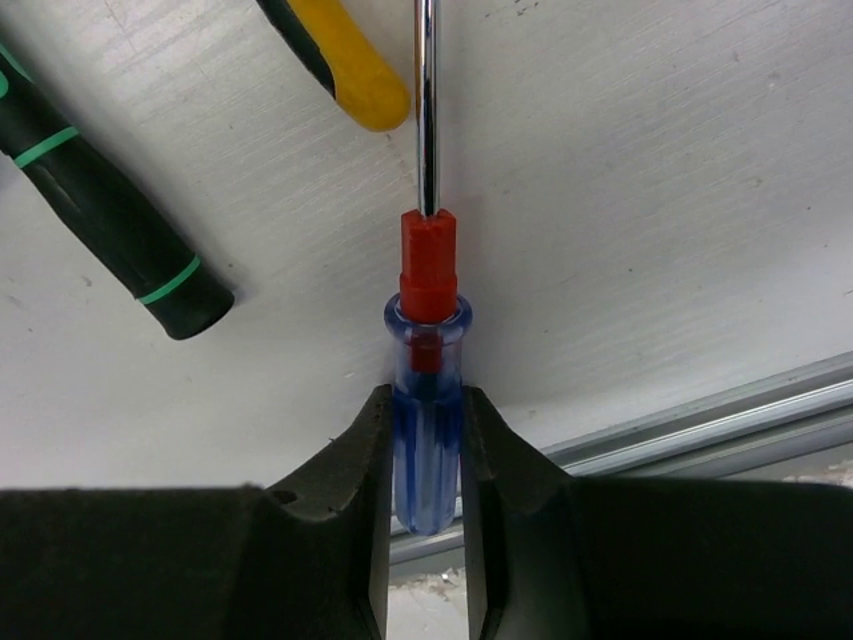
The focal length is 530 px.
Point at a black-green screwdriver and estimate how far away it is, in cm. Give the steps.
Location: (89, 194)
Opposite edges: (66, 223), (120, 172)
Span in the image = sqrt((120 - 66)^2 + (223 - 172)^2) = 74 px
Real span: about 1.6 cm
Distance = focal length * real span / span in the image = 530 * 1.6 / 74 = 11.5 cm
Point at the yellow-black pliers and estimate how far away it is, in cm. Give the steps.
Location: (317, 27)
Opposite edges: (313, 74), (363, 34)
Span in the image = sqrt((363 - 313)^2 + (74 - 34)^2) = 64 px
Real span: about 1.2 cm
Distance = focal length * real span / span in the image = 530 * 1.2 / 64 = 9.9 cm
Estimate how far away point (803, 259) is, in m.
0.120
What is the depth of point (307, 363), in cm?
14.5
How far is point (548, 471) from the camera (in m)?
0.089
